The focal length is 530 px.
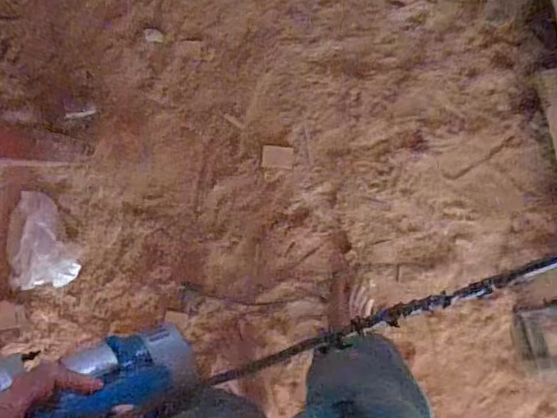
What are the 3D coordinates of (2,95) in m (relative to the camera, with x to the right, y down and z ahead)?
(-0.598, -0.247, 1.146)

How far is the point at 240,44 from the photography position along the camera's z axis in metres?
1.221

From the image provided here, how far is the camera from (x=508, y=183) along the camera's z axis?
51.03 inches

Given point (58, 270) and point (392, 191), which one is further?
point (392, 191)

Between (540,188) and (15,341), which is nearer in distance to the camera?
(15,341)

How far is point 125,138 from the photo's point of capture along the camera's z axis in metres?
1.197

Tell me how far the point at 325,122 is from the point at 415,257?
381 mm

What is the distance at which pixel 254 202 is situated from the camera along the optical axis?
4.063 ft

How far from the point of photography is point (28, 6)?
1.142m

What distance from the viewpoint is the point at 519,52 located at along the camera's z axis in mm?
1314

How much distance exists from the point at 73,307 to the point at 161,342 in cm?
66.2

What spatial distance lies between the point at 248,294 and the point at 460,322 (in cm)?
50.0

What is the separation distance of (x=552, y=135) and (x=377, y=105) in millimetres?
400

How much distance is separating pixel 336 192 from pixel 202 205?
0.310 metres

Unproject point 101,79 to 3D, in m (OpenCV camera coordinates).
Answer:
(-0.396, -0.290, 1.184)

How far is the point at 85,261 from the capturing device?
46.25 inches

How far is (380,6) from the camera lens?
49.06 inches

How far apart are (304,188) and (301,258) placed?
16.3 cm

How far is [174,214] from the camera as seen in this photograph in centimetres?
122.3

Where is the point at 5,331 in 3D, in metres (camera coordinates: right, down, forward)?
(-0.564, 0.252, 1.092)
